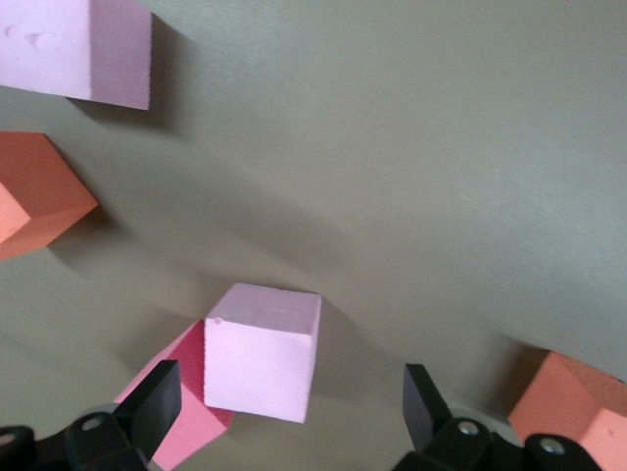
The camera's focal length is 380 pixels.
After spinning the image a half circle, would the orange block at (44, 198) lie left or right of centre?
Right.
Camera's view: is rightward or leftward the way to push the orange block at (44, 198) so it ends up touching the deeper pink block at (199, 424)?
Rightward.
